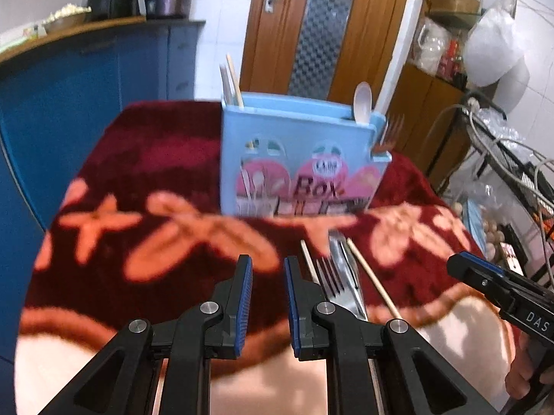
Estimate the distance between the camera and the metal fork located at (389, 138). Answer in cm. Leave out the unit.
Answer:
20.0
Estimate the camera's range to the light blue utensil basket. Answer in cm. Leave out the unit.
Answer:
21.0
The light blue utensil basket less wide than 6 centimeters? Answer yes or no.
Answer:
no
